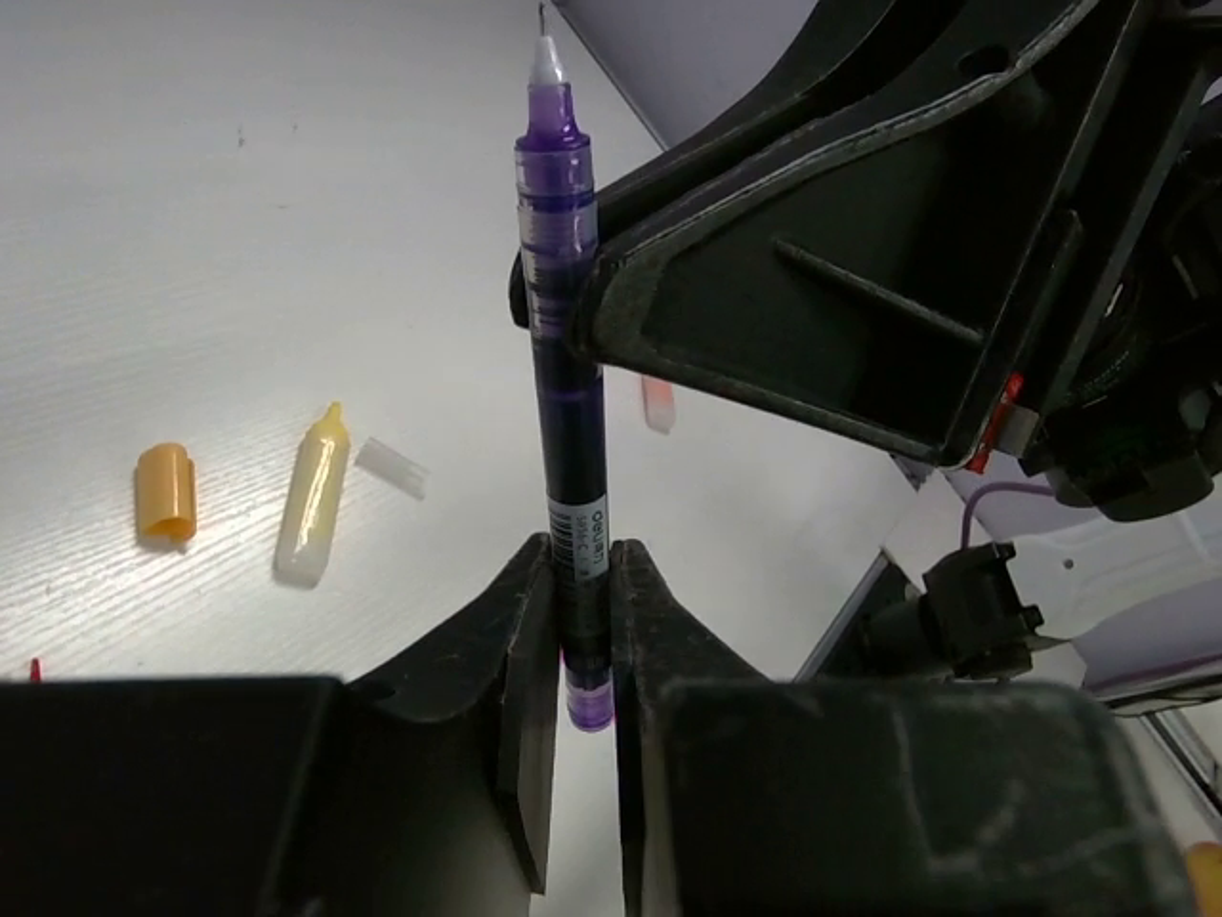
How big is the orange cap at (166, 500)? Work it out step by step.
Real size ≈ 4.3 cm
Edges: (166, 444), (166, 537)
Apparent size = 537 - 444 = 93 px
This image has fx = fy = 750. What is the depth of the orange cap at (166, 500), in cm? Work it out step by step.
Distance = focal length * real size / apparent size = 750 * 4.3 / 93 = 34.7 cm
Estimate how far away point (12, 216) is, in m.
0.36
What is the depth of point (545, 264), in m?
0.10
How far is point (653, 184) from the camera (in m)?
0.11
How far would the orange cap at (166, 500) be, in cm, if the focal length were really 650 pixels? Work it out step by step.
Distance = focal length * real size / apparent size = 650 * 4.3 / 93 = 30.1 cm
